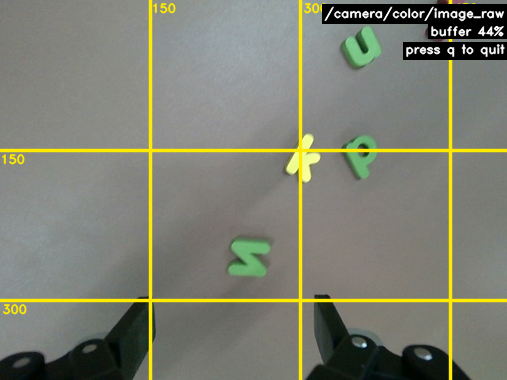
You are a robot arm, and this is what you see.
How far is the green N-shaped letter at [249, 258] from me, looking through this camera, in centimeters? 25.2
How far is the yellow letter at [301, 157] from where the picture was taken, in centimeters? 24.0
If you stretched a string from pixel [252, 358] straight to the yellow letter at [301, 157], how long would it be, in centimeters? 18.8
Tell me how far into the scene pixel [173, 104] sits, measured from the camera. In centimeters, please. 22.7
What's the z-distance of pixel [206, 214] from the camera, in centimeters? 24.8
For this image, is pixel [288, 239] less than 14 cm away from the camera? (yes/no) no
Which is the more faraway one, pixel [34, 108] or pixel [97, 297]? pixel [97, 297]
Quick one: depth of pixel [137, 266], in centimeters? 24.8
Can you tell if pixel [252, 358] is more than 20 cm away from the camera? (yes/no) yes
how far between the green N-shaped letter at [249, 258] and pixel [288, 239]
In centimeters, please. 3.7
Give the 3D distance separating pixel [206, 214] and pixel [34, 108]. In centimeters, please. 14.5
